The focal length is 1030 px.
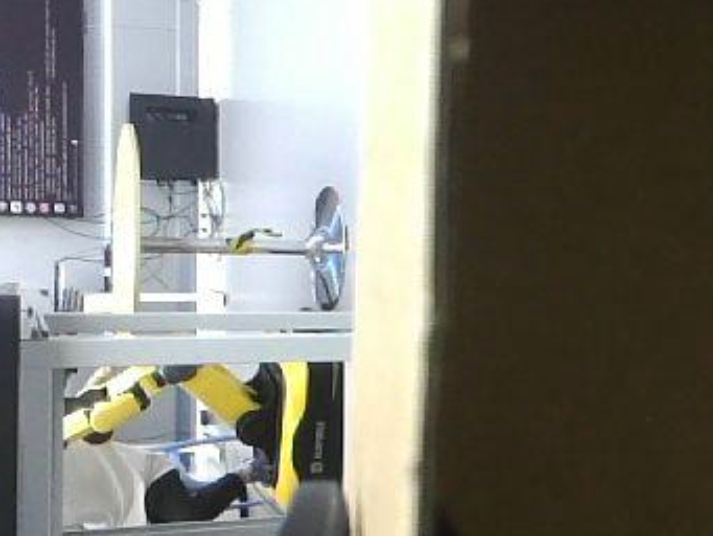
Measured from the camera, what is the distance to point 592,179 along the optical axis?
0.09 metres

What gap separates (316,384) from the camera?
153.2 centimetres

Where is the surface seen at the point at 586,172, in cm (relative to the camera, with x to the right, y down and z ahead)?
(1.9, -0.8, 8.4)

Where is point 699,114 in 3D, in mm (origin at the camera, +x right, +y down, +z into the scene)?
(28, -12, 85)

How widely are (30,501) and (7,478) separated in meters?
0.04

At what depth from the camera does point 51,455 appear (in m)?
1.24

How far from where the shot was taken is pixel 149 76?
346.2 centimetres

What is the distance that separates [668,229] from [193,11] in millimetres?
3595

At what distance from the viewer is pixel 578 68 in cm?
8.3

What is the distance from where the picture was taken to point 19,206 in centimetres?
325.1

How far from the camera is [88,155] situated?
333.9cm

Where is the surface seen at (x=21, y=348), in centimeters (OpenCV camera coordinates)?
(-40.6, 9.8, 125.8)

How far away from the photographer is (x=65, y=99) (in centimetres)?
334.1

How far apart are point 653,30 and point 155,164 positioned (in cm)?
329.3

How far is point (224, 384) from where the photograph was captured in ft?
7.08
